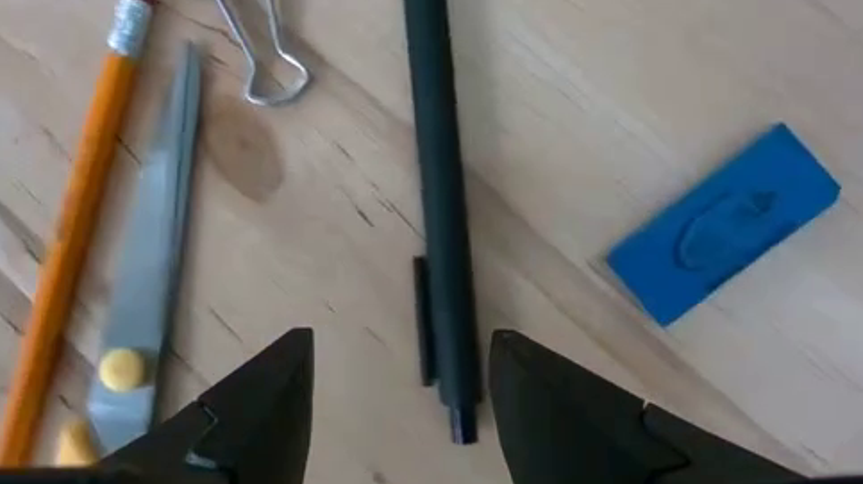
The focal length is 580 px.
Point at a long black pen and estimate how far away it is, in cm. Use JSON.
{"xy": [447, 306], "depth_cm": 12.7}
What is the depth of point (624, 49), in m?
0.128
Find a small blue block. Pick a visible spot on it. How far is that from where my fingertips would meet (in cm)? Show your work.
Where the fingertips would meet: at (415, 360), depth ≈ 11.0 cm
Small blue block: at (772, 190), depth ≈ 12.1 cm
Forward = object depth - fingertip depth = 12.1 - 11.0 = 1.1 cm
Right of the fingertips ≈ 7.6 cm
Down from the fingertips ≈ -3.4 cm
Total distance = sqrt(forward^2 + right^2 + down^2) = sqrt(1.1^2 + 7.6^2 + (-3.4)^2) = 8.4 cm
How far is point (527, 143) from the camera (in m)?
0.130
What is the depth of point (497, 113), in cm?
13.1
